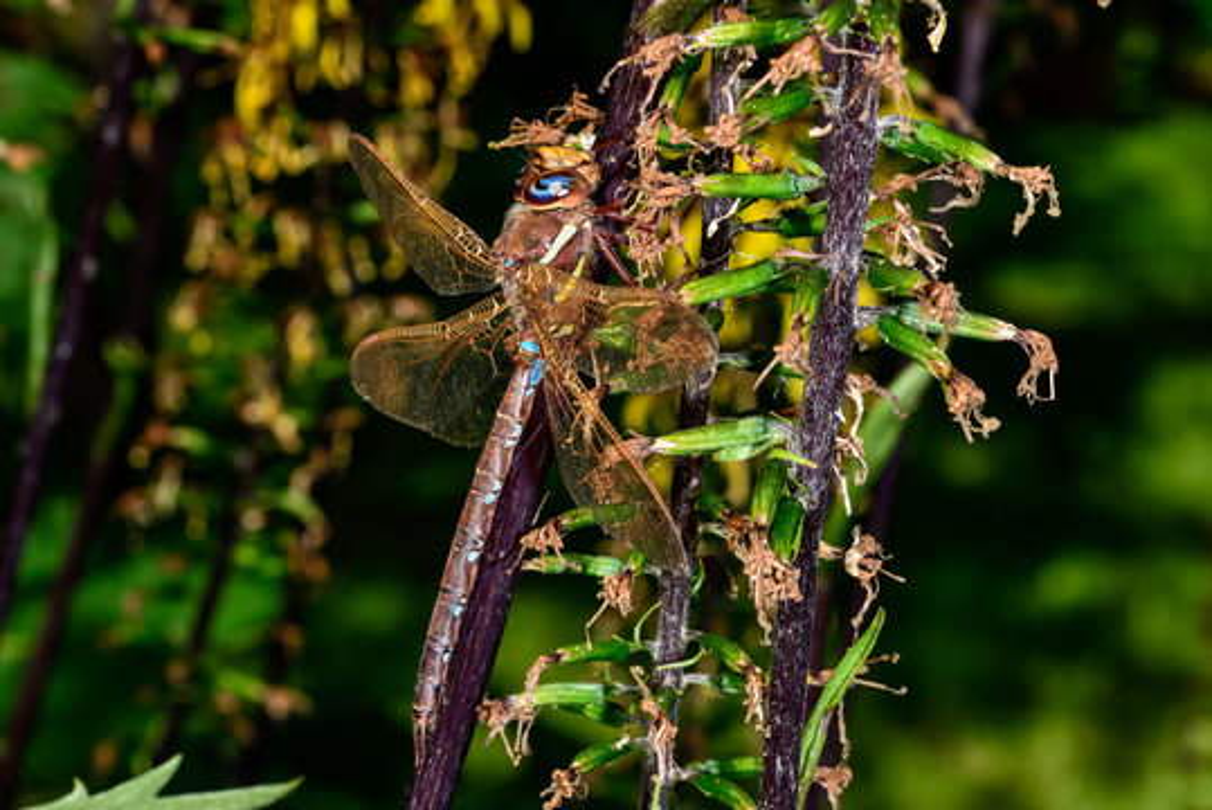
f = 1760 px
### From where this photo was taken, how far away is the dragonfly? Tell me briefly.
23.3cm.

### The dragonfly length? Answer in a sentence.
I'd put the dragonfly at 7.9cm.

